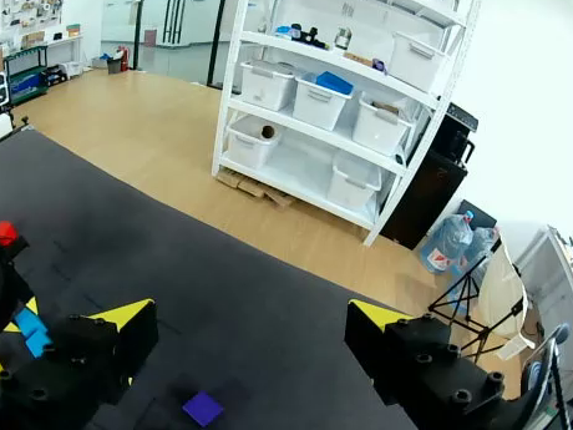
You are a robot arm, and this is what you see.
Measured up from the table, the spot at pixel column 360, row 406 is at 0 mm.
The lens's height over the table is 318 mm.
